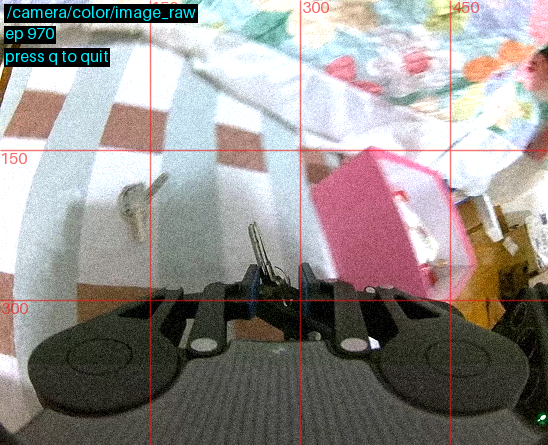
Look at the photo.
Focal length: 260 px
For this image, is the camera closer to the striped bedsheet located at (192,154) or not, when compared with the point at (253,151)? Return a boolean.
True
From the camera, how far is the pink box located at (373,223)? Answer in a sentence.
Seen from the camera, the pink box located at (373,223) lies at a depth of 10.5 inches.
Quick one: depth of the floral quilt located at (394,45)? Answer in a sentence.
Measured from the camera, the floral quilt located at (394,45) is 10.3 inches away.
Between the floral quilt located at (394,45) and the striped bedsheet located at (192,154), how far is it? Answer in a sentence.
The 3D distance between the striped bedsheet located at (192,154) and the floral quilt located at (394,45) comes to 11.7 inches.
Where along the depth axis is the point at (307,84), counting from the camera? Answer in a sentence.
The distance between the lens and the point at (307,84) is 12.9 inches.
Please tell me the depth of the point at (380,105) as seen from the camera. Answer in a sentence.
The point at (380,105) lies at roughly 14.7 inches from the camera.
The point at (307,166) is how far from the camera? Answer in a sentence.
The estimated depth of the point at (307,166) from the camera is 14.8 inches.
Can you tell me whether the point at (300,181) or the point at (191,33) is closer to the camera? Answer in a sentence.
In the comparison between the point at (300,181) and the point at (191,33), the closer to the camera is the point at (191,33).
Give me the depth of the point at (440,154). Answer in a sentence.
From the lens, the point at (440,154) is about 19.5 inches away.
